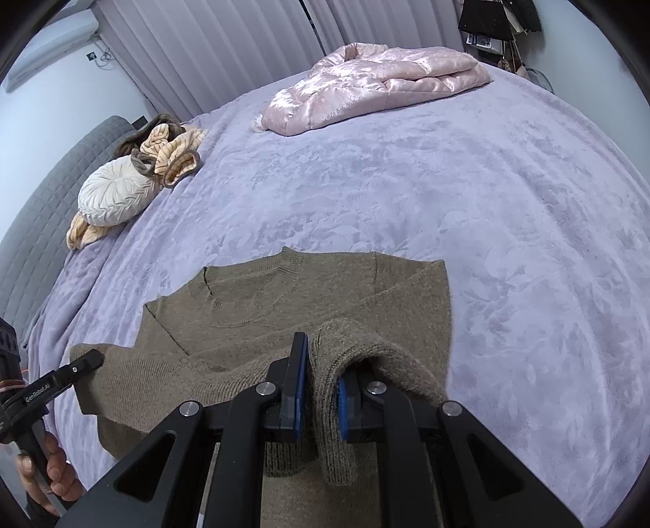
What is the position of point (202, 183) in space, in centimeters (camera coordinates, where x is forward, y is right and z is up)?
(53.2, -28.2, 22.8)

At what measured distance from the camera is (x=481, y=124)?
29.0 cm

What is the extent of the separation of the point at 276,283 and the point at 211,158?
1.835ft

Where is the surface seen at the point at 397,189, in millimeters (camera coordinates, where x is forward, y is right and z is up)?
(277, 95, 105)

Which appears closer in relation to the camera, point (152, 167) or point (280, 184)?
point (280, 184)

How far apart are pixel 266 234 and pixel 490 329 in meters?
0.280

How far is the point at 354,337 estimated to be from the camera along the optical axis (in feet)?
0.332

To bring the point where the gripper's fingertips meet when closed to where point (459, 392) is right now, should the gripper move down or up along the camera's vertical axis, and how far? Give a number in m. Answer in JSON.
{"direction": "down", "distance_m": 0.050}

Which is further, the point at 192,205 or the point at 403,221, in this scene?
the point at 192,205

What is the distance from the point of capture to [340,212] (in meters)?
0.291

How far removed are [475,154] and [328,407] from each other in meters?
0.350

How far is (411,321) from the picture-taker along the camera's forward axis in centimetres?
18.0

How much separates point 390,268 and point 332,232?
87 millimetres

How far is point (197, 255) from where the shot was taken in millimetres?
370

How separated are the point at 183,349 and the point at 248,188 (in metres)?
0.290

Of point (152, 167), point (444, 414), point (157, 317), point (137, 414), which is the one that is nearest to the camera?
point (444, 414)

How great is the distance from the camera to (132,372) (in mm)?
143

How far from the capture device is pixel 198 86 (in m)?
1.240

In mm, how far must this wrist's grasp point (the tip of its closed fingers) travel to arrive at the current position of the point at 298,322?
105

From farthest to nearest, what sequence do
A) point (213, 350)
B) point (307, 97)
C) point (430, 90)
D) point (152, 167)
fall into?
1. point (152, 167)
2. point (307, 97)
3. point (430, 90)
4. point (213, 350)

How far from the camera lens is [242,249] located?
12.94 inches

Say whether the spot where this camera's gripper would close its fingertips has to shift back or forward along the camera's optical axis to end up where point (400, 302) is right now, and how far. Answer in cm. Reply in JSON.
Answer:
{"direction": "forward", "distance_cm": 6.2}

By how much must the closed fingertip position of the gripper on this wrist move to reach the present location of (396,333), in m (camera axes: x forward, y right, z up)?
(0.052, 0.058, -0.006)

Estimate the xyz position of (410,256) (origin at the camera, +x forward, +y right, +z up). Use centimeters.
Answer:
(23.0, 8.9, 2.1)

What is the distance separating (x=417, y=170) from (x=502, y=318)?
0.207 m

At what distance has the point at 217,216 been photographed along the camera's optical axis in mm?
403

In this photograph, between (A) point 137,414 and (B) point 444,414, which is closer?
(B) point 444,414
